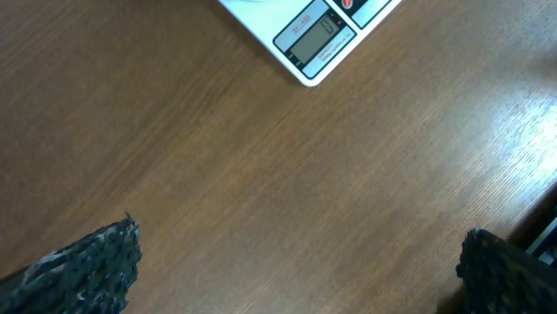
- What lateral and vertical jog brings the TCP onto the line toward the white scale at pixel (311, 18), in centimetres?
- 0.5 centimetres to the right and 1.1 centimetres up
